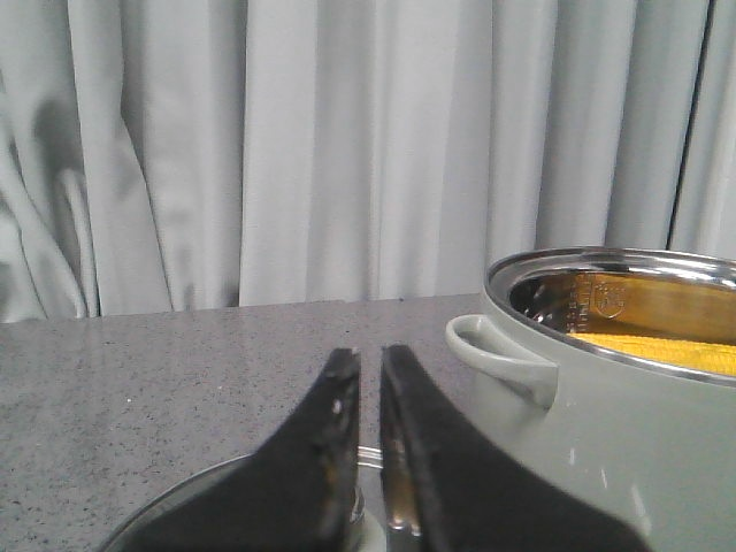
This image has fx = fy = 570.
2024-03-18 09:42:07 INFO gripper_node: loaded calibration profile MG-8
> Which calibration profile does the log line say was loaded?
MG-8
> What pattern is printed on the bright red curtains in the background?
The curtains are plain and pale grey-white, not red.
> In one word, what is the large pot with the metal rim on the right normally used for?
Cooking
> How far into the scene is the lid at (197, 512), counting from the camera?
~5.9 cm.
> is the spot at (194, 286) behind the spot at (313, 368) depth-wise
Yes.
> How far would I have to move to get from the lid at (197, 512) to the spot at (127, 434) in a straight line?
~42.6 cm.
> Are the camera and the spot at (99, 439) more than 82 cm apart?
No.
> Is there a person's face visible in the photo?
No, there is no face in view.
